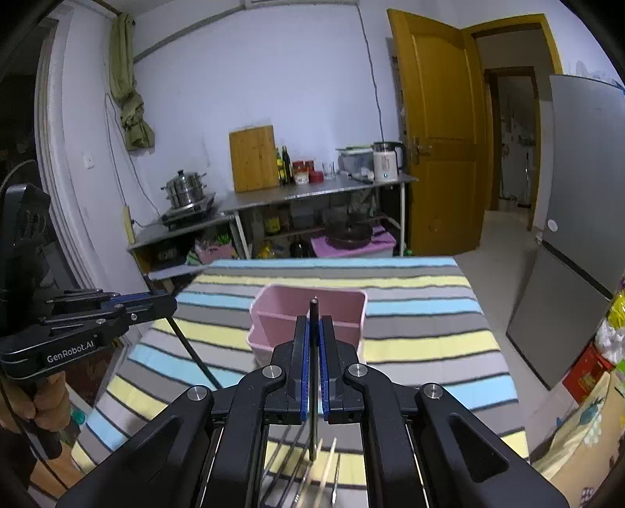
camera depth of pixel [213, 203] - 1503mm
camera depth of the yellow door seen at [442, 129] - 1325mm
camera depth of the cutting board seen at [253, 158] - 1516mm
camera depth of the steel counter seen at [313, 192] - 1315mm
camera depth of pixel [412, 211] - 1562mm
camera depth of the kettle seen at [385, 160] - 1280mm
